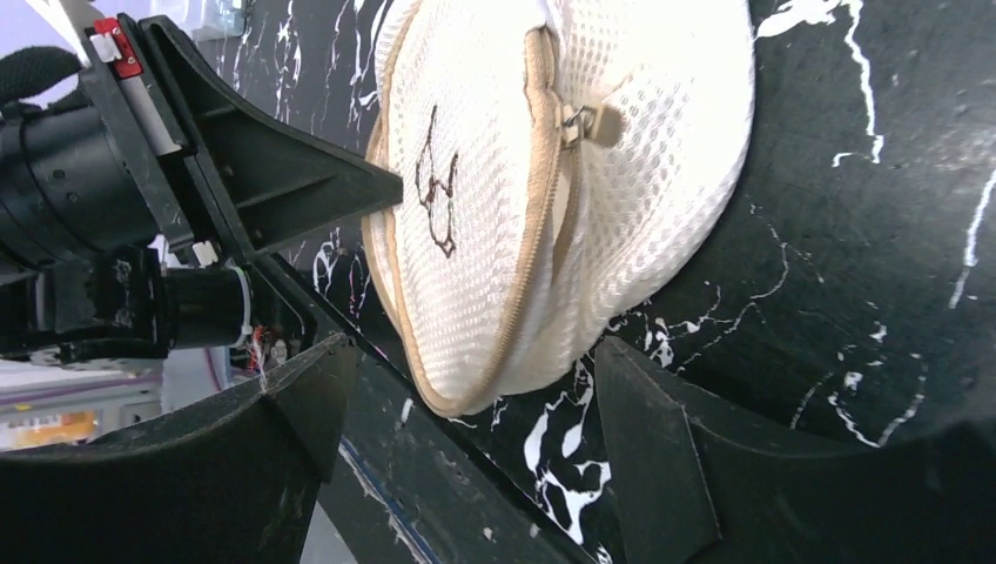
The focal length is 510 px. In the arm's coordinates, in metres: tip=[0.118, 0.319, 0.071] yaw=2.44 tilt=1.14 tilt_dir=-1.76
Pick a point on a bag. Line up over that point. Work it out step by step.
Bag: at (562, 129)
Spot straight below the gripper: (505, 344)
Gap right in the picture ≈ 0.030 m
Gap up in the picture ≈ 0.058 m
Picture right, in the arm's axes = (cos(yaw), sin(yaw)) = (cos(2.44), sin(2.44)) = (-0.764, 0.645)
Picture up, in the arm's axes = (-sin(yaw), cos(yaw)) = (-0.645, -0.764)
Move = gap right × picture right + gap up × picture up = 0.030 × (-0.764, 0.645) + 0.058 × (-0.645, -0.764) = (-0.060, -0.025) m
New position = tip + move = (0.118, 0.319) + (-0.060, -0.025) = (0.058, 0.294) m
Distance to move = √((-0.060)² + (-0.025)²) = 0.065 m
Already lined up (within 0.02 m)? 0.065 ≥ 0.02, so no
